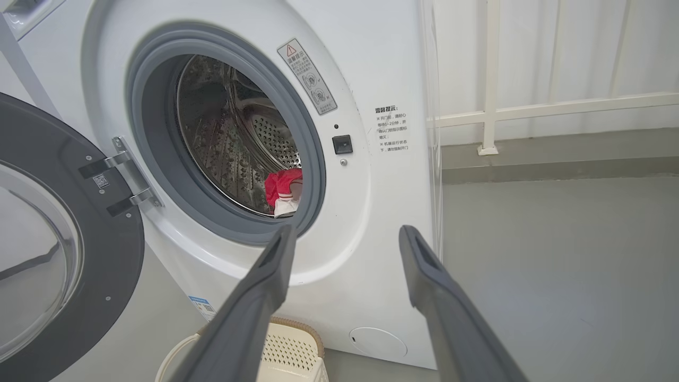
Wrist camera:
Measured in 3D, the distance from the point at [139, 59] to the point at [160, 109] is 3.4 inches.
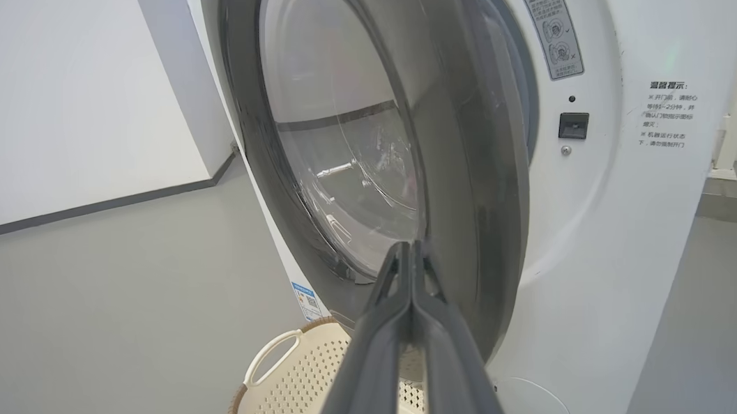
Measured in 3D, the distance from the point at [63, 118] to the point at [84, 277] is 31.6 inches.
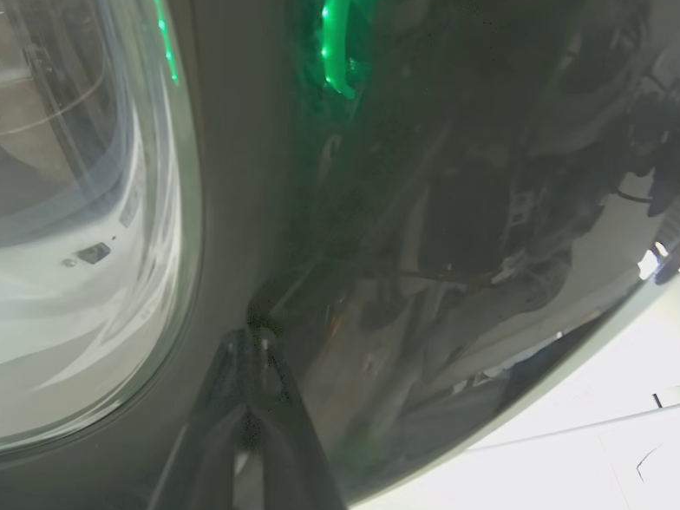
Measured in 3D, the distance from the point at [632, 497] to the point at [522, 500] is 12.9 inches.
